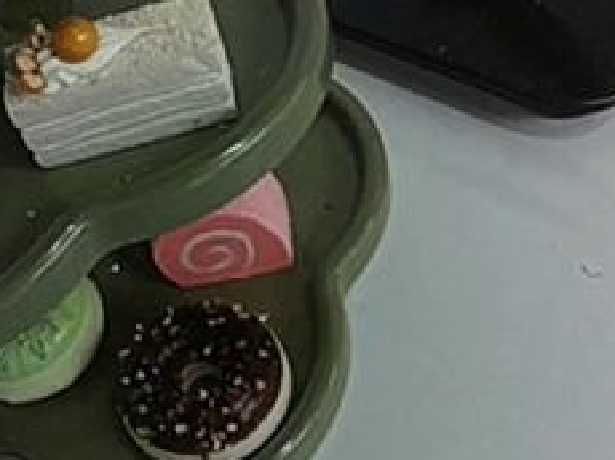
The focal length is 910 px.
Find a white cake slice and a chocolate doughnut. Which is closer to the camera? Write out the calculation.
White cake slice: pixel (153, 84), depth: about 25.8 cm
Chocolate doughnut: pixel (207, 381), depth: about 34.9 cm
Compare the depths: 25.8 < 34.9
Closer: white cake slice
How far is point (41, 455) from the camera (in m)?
0.360
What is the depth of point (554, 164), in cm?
41.7
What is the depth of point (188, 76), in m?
0.259
